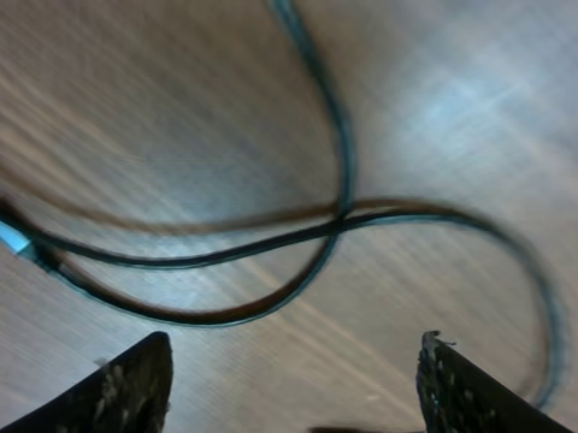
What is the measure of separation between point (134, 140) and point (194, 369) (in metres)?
0.124

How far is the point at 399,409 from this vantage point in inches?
8.23

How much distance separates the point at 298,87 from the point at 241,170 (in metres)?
0.039

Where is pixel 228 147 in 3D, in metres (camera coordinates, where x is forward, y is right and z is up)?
(0.150, -0.023, 0.026)

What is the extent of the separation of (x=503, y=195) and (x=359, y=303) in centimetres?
7.6

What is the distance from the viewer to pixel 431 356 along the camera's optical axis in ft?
0.282

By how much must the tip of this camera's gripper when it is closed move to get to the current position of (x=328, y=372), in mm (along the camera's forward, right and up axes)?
(106, 19, -47)

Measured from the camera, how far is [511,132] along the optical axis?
0.452 ft

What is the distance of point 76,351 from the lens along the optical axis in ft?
0.680

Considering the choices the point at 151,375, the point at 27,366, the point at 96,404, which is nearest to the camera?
the point at 96,404

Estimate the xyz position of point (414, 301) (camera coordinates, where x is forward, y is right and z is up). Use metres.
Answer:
(0.176, 0.057, -0.039)

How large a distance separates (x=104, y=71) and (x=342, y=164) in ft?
0.303

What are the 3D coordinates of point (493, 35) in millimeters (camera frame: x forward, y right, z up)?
(124, 66, 59)

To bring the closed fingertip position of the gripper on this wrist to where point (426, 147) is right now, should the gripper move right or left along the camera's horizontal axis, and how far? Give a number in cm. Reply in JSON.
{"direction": "right", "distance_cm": 4.9}

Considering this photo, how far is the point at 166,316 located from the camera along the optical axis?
191 millimetres

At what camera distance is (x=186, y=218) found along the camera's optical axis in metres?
0.165

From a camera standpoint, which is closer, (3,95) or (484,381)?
(484,381)

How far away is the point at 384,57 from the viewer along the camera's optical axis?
0.130 m

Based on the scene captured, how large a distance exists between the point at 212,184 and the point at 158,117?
3.2cm

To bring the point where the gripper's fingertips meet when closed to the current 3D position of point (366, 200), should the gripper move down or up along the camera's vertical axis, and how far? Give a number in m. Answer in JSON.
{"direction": "up", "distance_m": 0.040}

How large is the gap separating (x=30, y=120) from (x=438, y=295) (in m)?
0.182

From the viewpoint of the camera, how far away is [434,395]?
84mm

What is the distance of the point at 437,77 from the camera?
0.432 ft

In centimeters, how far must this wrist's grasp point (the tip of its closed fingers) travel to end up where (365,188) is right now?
7.8

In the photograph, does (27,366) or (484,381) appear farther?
(27,366)

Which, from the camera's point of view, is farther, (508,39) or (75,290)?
(75,290)

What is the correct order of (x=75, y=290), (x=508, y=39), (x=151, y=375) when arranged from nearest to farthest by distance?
1. (x=151, y=375)
2. (x=508, y=39)
3. (x=75, y=290)
